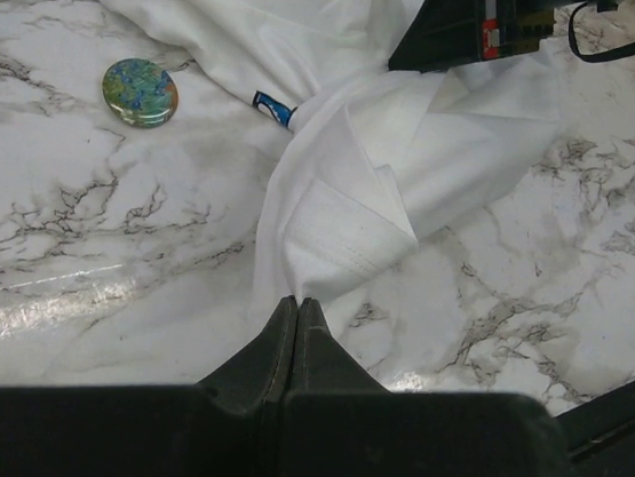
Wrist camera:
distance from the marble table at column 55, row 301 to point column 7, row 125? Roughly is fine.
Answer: 0.10 m
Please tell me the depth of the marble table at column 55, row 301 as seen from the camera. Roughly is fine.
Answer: 0.24 m
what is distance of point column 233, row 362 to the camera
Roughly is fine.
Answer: 0.09 m
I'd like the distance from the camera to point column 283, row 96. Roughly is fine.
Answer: 0.30 m
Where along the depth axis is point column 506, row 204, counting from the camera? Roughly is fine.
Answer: 0.36 m
